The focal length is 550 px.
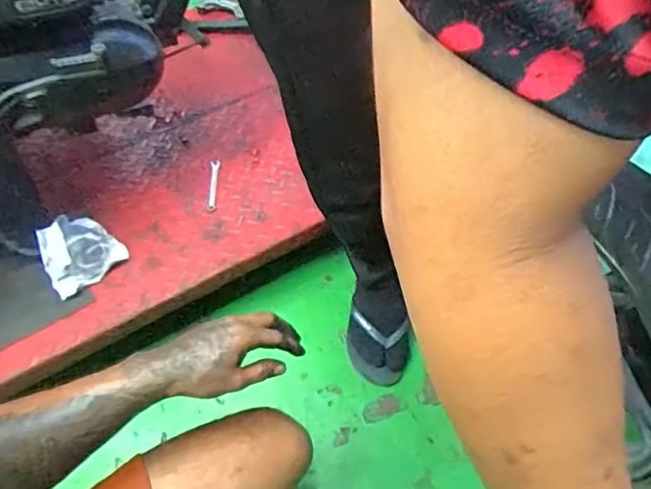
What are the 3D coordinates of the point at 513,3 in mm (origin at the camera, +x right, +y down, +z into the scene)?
(50, -64, 146)

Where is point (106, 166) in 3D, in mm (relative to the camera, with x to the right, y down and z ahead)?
(-412, -147, 1041)

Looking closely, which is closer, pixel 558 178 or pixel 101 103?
pixel 558 178

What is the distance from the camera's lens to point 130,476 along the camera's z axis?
580mm

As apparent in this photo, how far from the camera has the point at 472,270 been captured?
0.21 m

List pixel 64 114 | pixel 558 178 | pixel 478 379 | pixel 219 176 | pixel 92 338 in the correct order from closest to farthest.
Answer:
1. pixel 558 178
2. pixel 478 379
3. pixel 64 114
4. pixel 92 338
5. pixel 219 176

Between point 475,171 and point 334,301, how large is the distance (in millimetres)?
870

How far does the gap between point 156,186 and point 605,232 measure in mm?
759

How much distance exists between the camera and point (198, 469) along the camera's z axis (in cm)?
57.7

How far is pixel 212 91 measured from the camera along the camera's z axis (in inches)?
48.28

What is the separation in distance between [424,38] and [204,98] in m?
1.13

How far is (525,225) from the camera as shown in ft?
0.63

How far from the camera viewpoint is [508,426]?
0.23 m

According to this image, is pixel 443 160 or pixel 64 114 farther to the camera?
pixel 64 114

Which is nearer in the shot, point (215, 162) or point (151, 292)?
point (151, 292)

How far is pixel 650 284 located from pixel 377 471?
1.722 ft

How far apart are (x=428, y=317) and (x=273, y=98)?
1.01 m

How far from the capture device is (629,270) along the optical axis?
0.54 meters

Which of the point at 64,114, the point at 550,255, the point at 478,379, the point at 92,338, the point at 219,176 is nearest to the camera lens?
the point at 550,255

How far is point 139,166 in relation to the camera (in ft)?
3.42

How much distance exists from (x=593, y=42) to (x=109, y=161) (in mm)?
1021

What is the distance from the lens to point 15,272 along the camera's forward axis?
904 mm

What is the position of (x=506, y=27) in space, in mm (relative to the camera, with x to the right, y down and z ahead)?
(49, -59, 151)
